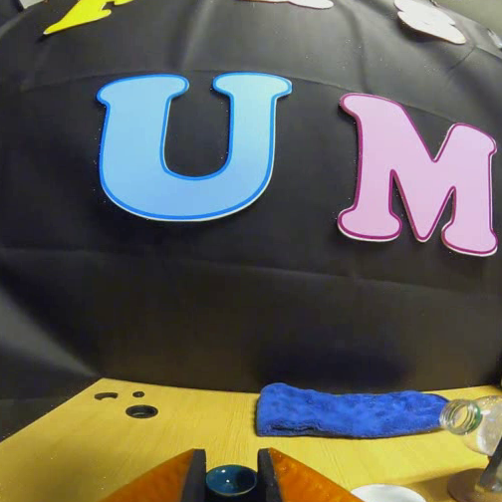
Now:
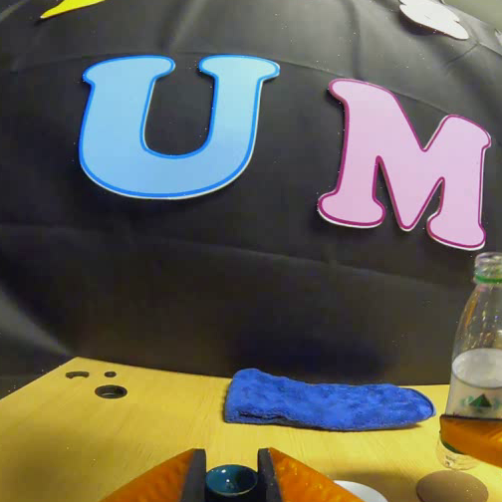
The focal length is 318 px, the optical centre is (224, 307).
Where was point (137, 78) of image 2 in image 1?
[152, 98]
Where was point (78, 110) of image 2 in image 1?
[94, 131]
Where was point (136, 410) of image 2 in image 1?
[169, 429]
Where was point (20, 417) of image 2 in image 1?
[52, 441]
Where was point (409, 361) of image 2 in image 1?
[429, 367]
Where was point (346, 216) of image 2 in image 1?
[365, 231]
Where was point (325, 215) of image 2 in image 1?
[345, 231]
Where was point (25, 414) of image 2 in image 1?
[57, 437]
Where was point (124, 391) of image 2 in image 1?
[154, 411]
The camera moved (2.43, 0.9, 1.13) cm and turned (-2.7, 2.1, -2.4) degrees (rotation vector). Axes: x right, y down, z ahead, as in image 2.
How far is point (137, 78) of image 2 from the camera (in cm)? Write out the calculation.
Match in image 1: (152, 98)
Lens distortion: too large to triangulate
Depth by eye ≈ 38.3 cm
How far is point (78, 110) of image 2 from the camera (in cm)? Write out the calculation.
Match in image 1: (94, 131)
Lens distortion: too large to triangulate
Depth by eye ≈ 40.0 cm
